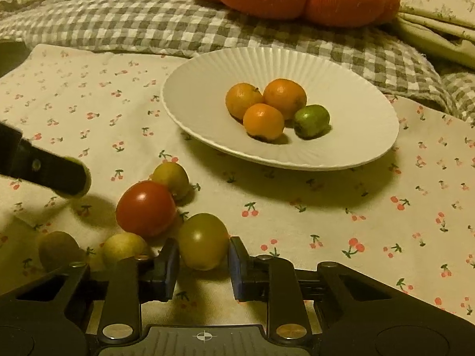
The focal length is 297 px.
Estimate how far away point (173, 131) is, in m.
0.266
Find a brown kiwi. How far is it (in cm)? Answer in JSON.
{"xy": [58, 250], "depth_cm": 15.4}
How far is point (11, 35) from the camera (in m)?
0.510
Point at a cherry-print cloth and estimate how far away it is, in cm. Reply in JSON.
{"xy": [403, 216], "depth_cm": 19.0}
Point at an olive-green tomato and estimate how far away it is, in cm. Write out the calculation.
Pixel: (203, 240)
Endpoints: (196, 214), (212, 269)
Apparent size = sqrt((212 - 196)**2 + (269 - 214)**2) = 57 px
True size ~ 2.8 cm
Depth = focal length * true size / apparent size = 297 * 2.8 / 57 = 14.6 cm
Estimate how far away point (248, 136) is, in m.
0.244
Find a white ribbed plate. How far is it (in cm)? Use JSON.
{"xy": [355, 97], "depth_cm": 26.7}
